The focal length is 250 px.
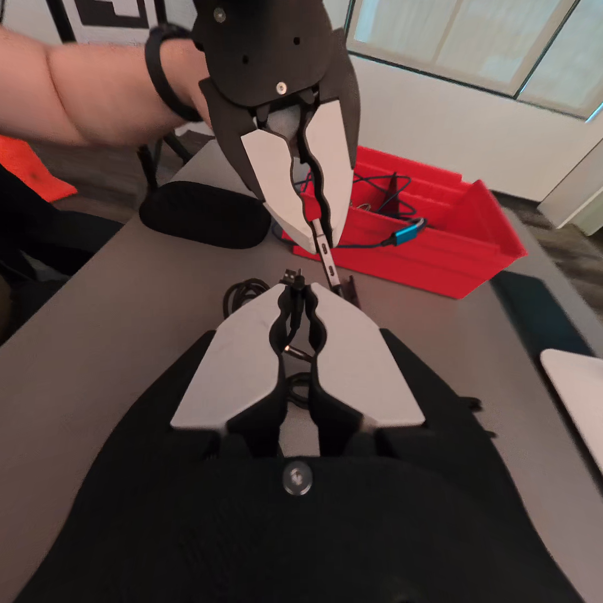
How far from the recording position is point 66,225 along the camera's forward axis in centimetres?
48.1

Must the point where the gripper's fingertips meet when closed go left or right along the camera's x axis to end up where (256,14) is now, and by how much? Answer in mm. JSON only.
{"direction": "left", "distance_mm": 22}

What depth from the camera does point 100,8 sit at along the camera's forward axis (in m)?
0.515

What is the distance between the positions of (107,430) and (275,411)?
8.35 inches

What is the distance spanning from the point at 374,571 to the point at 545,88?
3.479 meters

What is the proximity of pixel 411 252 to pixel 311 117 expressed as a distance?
224mm

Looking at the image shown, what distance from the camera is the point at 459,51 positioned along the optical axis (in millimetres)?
2040

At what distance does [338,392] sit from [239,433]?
0.029 m

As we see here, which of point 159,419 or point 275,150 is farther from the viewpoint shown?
point 275,150

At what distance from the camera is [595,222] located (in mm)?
2508

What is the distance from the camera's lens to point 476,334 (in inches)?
13.61

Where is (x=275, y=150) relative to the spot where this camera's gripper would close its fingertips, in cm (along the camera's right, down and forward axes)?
(-1.5, -9.0, 1.7)

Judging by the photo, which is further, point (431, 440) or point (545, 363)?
point (545, 363)

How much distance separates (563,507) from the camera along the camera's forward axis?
9.06 inches

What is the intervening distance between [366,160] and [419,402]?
1.546ft

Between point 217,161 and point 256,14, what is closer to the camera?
point 256,14

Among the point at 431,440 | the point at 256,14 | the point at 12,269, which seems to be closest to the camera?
the point at 431,440

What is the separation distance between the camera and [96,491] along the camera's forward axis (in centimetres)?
5.2

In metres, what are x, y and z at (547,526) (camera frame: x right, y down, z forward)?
(0.212, 0.194, 0.218)

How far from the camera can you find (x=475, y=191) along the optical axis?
424mm

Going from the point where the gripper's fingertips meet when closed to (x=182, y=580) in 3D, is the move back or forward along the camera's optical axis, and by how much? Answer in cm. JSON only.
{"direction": "back", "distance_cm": 10.7}

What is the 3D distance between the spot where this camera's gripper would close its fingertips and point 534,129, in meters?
3.404

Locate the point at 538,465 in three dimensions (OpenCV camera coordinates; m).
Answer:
(0.235, 0.162, 0.250)

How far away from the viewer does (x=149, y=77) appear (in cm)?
22.6

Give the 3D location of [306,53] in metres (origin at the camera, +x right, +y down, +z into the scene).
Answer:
(0.003, -0.139, 0.142)

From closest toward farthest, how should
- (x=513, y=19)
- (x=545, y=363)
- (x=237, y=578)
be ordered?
(x=237, y=578) → (x=545, y=363) → (x=513, y=19)

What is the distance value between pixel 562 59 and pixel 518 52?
14.27 inches
